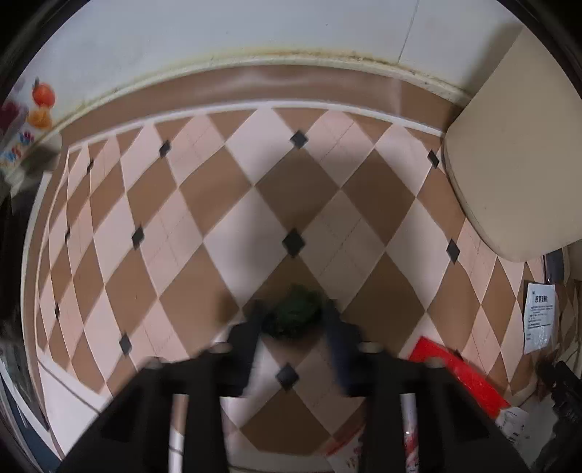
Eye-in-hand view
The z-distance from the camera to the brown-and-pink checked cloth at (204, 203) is 171 mm.
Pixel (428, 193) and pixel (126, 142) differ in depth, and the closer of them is pixel (428, 193).
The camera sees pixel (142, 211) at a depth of 171 mm.
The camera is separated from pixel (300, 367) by 138 mm.
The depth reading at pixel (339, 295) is 151 mm.
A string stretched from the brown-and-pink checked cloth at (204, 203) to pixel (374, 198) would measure 139 mm.
